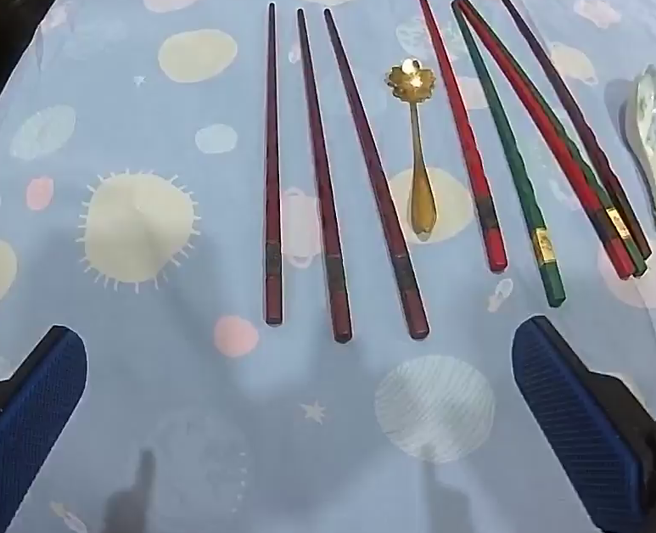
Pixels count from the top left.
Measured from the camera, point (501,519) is 18 centimetres away.
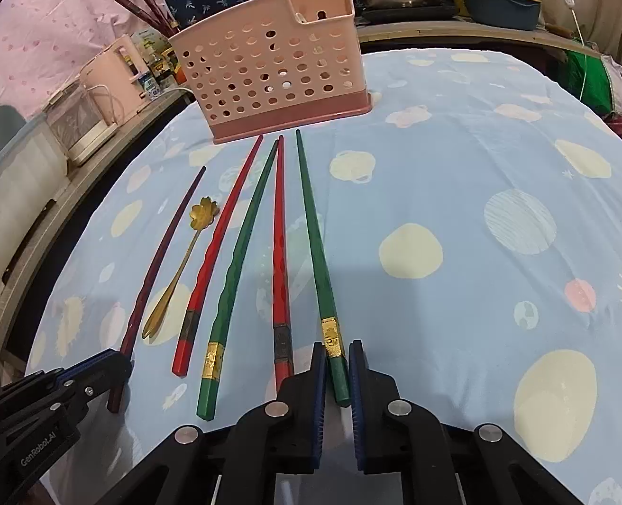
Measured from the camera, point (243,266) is 18 centimetres away.
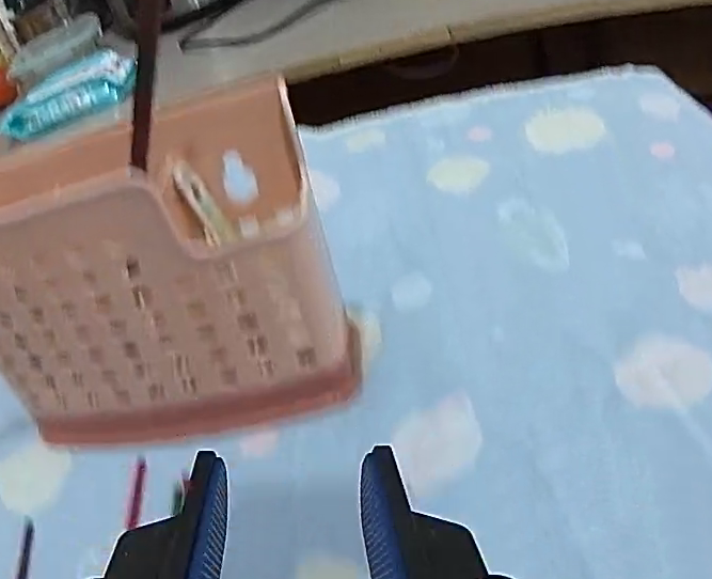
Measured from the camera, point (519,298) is 34 centimetres away.
